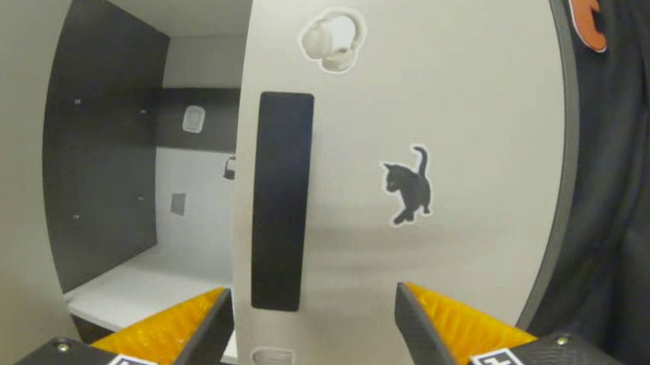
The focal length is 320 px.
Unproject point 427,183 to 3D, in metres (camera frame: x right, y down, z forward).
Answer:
(0.067, 0.001, 0.197)

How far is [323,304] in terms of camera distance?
0.211 metres

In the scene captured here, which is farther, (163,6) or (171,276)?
(171,276)

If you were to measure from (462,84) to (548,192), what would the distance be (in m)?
0.117

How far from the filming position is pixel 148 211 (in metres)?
0.500

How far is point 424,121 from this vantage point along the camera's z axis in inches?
7.54

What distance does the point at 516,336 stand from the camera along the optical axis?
86mm

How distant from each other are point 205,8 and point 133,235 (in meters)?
0.425

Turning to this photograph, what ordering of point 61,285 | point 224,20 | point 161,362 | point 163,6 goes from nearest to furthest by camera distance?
point 161,362, point 61,285, point 163,6, point 224,20

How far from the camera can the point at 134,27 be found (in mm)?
360

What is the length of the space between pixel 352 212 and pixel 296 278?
2.40 inches

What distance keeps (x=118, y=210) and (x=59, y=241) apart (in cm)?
14.3

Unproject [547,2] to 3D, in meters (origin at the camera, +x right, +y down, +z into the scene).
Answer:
(0.197, -0.169, 0.174)

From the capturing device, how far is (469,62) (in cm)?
18.5

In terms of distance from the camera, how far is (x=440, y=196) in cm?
19.8

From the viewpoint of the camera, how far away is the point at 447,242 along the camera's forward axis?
0.666ft

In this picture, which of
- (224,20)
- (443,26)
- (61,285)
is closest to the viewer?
(443,26)

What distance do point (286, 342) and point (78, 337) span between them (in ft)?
1.015

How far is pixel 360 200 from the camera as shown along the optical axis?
199 millimetres

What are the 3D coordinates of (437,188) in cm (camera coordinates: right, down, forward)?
(7.4, 0.5, 19.8)

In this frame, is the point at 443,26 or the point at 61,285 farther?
the point at 61,285

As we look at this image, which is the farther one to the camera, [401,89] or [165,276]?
[165,276]

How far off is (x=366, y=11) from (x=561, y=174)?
7.98 inches
